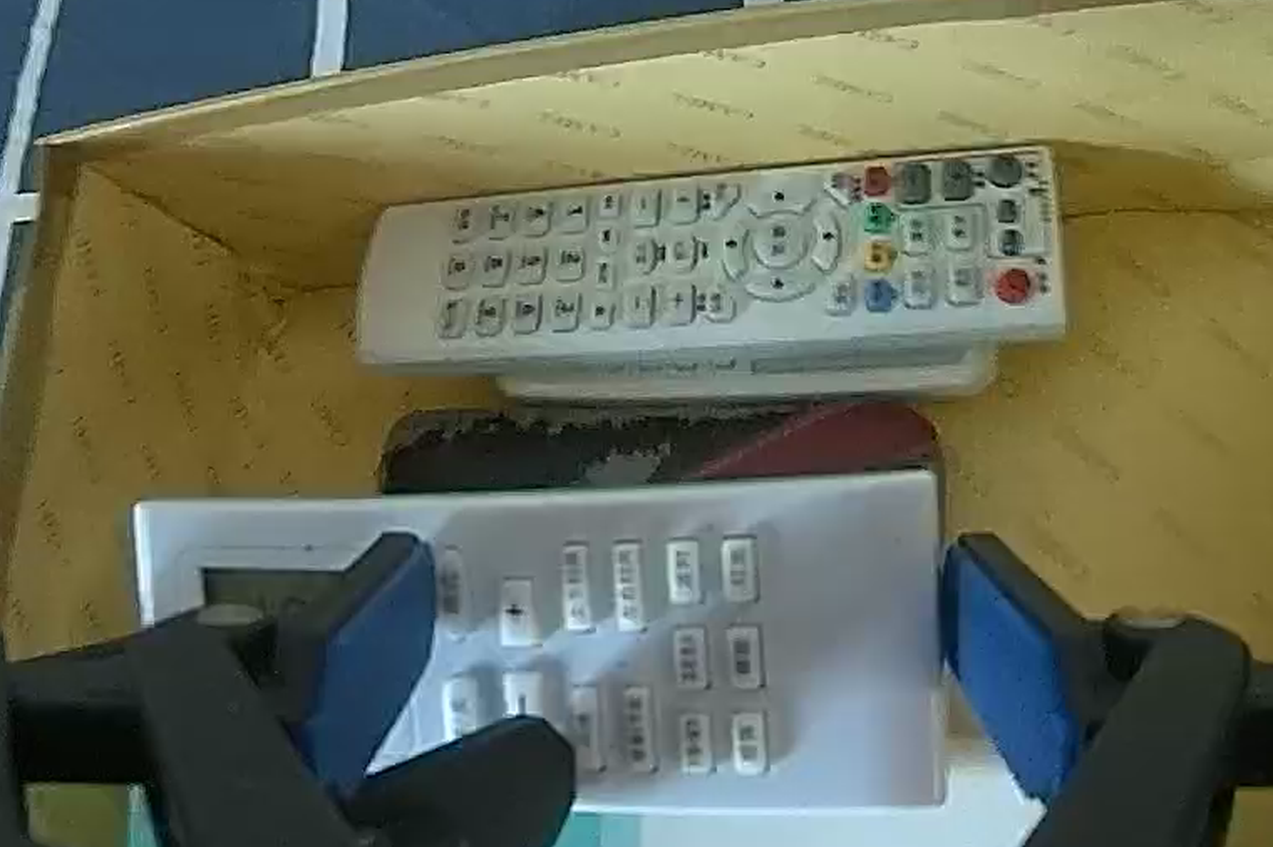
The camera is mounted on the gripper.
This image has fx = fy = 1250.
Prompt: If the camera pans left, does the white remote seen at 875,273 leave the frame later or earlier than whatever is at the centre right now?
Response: earlier

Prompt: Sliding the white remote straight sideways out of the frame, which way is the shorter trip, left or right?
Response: right

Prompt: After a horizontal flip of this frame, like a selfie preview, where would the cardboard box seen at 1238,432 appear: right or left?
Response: left

